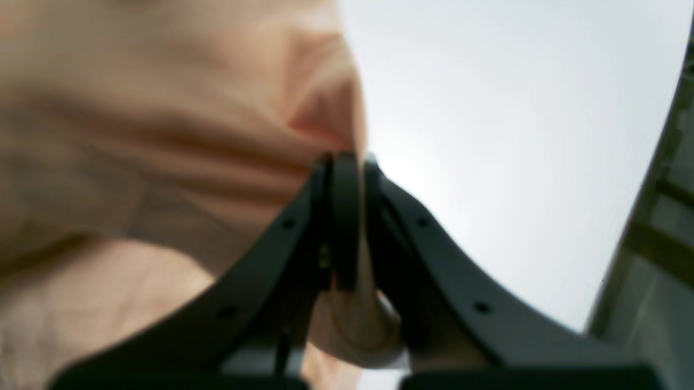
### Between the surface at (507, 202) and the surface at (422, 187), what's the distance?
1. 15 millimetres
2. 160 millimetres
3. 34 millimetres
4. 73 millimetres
4.

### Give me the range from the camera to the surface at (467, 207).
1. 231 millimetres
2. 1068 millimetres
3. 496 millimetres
1.

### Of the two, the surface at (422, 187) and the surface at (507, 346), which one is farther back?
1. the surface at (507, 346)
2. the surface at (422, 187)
2.

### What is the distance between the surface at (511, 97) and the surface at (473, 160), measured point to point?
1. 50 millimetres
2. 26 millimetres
1.

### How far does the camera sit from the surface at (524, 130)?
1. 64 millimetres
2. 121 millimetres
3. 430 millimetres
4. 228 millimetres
4.

